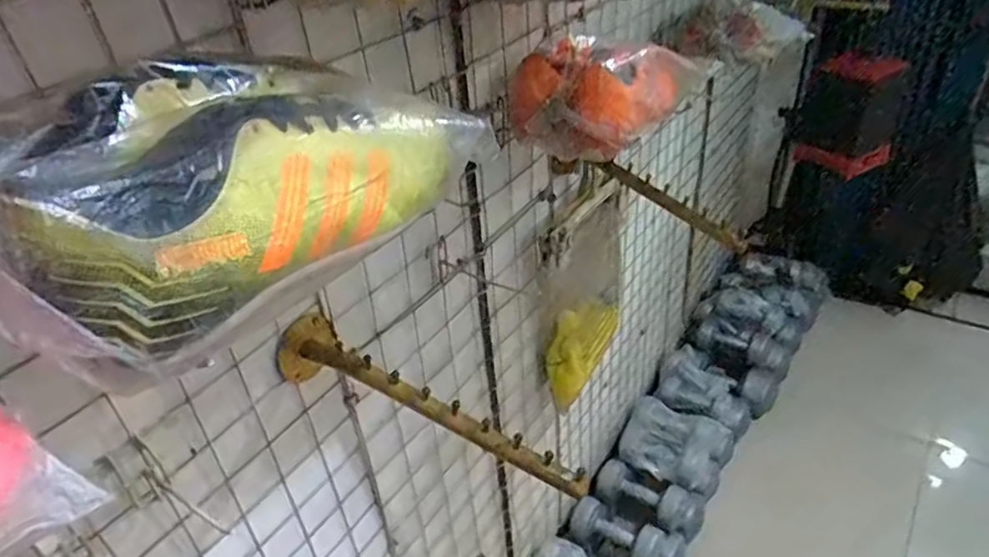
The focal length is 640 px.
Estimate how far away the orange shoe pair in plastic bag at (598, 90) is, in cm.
72.1
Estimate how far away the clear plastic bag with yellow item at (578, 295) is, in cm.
106.0
